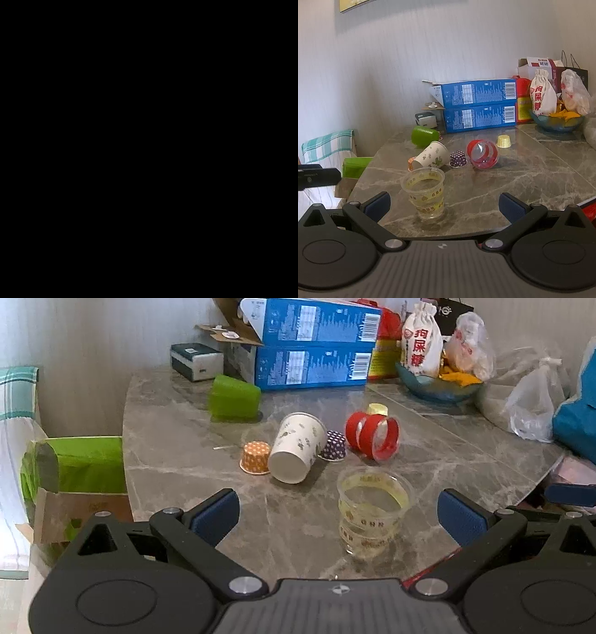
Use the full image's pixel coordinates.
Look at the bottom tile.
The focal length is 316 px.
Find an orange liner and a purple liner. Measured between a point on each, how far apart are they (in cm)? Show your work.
Orange liner: at (255, 457), depth ~ 41.5 cm
Purple liner: at (333, 445), depth ~ 47.9 cm
Gap in the image plane ~ 10.5 cm
Depth gap = 47.9 - 41.5 = 6.4 cm
Total distance = sqrt(gap in the image plane**2 + depth gap**2) = sqrt(10.5**2 + 6.4**2) = 12.3 cm
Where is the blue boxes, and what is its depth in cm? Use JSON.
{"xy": [312, 350], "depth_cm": 72.6}
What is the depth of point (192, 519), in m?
0.095
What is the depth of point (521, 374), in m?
0.768
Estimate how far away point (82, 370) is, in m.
0.628
